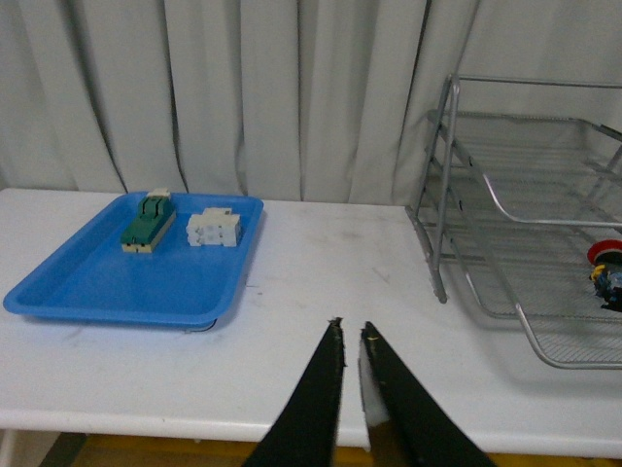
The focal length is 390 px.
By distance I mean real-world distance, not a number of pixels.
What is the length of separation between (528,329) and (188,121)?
0.581 m

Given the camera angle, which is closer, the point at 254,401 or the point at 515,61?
the point at 254,401

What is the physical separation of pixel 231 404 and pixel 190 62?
50.4 centimetres

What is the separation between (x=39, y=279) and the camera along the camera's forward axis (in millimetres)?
485

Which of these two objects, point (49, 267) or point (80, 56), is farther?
point (80, 56)

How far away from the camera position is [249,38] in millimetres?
576

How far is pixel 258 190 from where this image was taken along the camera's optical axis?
0.730 m

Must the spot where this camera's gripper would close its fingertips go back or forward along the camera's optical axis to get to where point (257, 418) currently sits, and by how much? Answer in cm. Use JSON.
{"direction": "forward", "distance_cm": 25.8}

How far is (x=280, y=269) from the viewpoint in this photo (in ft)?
1.859

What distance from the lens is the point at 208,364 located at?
0.412 metres

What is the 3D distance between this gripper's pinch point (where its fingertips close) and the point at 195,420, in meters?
0.314

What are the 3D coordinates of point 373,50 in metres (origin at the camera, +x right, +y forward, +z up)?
(0.095, 0.580, 0.284)

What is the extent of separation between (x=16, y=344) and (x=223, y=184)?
40.7 centimetres

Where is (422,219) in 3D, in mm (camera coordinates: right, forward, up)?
(202, 703, 36)

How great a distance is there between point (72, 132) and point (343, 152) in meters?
0.476

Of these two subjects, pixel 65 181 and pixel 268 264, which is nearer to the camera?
pixel 268 264

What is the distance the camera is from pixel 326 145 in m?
0.680

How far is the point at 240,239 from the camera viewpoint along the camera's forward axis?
61.9cm

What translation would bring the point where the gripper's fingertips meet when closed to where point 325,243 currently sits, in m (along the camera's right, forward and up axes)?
(0.014, 0.530, 0.014)

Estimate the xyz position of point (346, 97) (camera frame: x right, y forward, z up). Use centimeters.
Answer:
(5.9, 63.6, 23.2)

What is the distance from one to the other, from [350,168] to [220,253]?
0.937ft

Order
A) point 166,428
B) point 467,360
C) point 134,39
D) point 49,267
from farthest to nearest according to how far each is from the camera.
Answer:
1. point 134,39
2. point 49,267
3. point 467,360
4. point 166,428

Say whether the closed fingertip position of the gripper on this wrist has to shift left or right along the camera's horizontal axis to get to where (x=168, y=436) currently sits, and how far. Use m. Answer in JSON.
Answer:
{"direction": "left", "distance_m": 0.140}

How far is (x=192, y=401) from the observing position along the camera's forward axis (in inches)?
14.65

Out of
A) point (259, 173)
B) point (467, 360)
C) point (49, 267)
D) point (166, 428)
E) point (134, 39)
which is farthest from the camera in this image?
point (259, 173)

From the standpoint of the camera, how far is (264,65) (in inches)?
23.59

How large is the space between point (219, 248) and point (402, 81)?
38.8 centimetres
